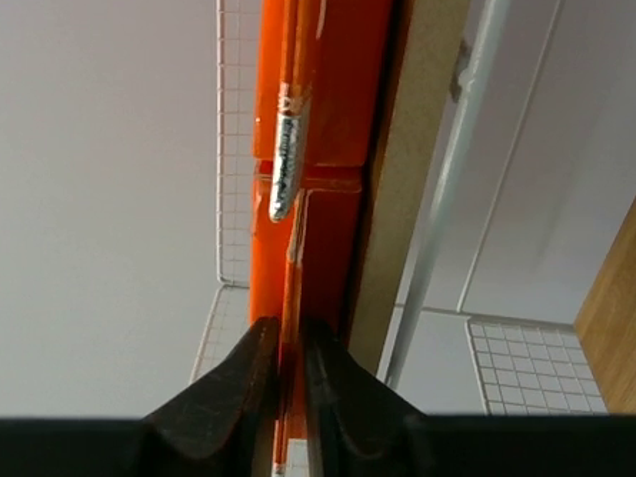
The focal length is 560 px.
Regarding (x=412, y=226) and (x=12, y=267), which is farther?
(x=12, y=267)

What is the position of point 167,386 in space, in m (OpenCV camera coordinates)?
(-0.122, 0.120, 0.449)

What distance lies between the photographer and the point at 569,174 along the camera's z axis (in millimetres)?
318

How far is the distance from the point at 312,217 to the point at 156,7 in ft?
0.68

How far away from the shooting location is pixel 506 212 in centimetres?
33.5

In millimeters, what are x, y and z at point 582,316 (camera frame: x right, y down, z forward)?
(170, 50, 366)

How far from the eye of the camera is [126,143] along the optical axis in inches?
12.80

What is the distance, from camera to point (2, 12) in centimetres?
28.4

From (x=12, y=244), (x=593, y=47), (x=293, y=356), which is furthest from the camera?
(x=12, y=244)

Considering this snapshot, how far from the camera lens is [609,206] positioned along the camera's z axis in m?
0.33

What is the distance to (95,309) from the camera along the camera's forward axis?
15.81 inches

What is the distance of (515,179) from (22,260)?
0.32m

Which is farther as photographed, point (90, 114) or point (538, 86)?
point (90, 114)

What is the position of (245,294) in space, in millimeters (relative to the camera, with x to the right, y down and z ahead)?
(-49, 38, 374)

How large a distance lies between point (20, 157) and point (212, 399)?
11.91 inches

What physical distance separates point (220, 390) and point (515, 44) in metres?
0.25

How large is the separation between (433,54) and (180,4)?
0.23m

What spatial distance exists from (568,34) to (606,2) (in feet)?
0.07

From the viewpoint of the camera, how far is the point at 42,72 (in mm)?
301

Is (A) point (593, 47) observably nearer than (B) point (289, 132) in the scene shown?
No

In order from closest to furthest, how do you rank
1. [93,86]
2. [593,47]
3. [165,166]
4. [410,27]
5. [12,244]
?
[410,27], [593,47], [93,86], [165,166], [12,244]

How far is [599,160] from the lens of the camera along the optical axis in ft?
1.02

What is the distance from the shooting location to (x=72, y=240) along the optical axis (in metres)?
0.37
